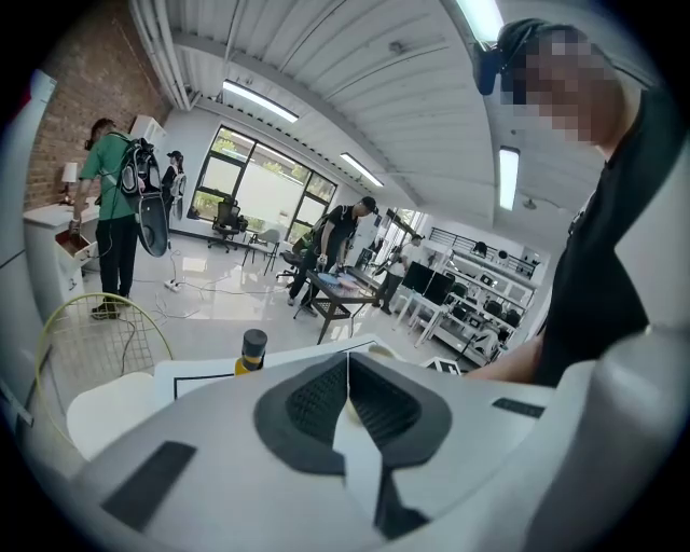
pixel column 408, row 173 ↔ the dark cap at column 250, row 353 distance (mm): 3398
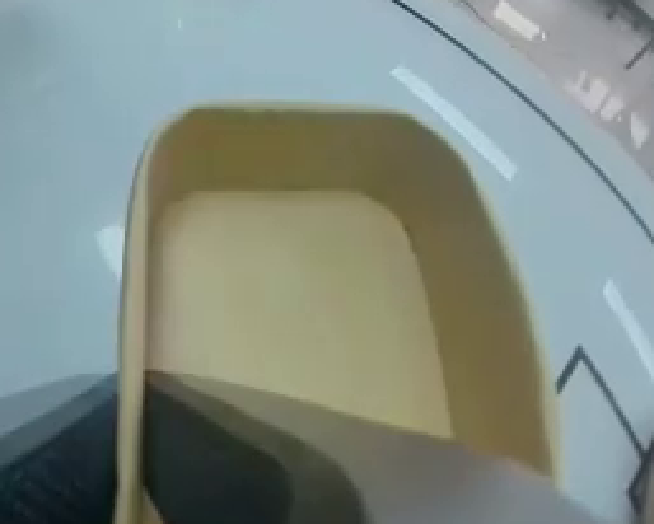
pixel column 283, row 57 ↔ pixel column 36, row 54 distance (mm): 147
